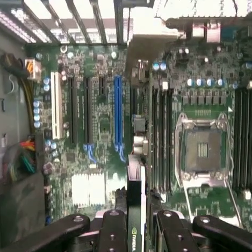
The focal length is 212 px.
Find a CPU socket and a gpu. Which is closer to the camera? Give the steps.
CPU socket: at (201, 148), depth ≈ 29.3 cm
Gpu: at (135, 180), depth ≈ 13.2 cm
Comparison: 13.2 < 29.3
Closer: gpu
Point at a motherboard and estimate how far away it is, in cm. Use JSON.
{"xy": [100, 107], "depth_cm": 28.8}
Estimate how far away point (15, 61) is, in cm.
23.4
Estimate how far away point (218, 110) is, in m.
0.290
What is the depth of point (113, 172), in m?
0.293
